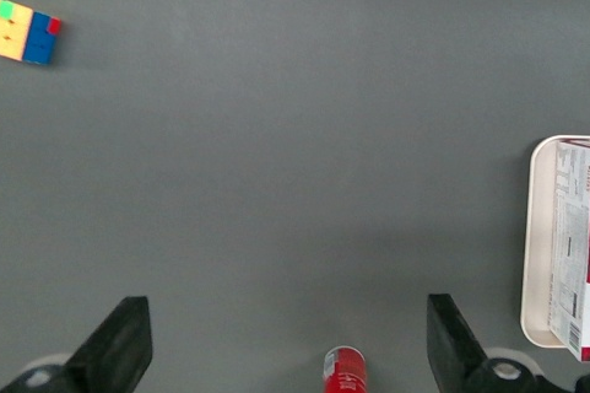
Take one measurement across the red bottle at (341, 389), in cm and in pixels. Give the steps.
Physical size ≈ 4.8 cm
Endpoints: (324, 389), (367, 389)
Apparent size = 367 - 324 = 43 px
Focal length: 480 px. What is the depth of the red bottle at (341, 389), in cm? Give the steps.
Distance = focal length * physical size / apparent size = 480 * 4.8 / 43 = 53.6 cm
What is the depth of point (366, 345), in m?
0.599
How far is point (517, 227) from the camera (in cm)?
59.0
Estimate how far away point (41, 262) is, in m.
0.582
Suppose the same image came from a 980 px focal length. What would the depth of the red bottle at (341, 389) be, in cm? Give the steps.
Distance = focal length * physical size / apparent size = 980 * 4.8 / 43 = 109.4 cm
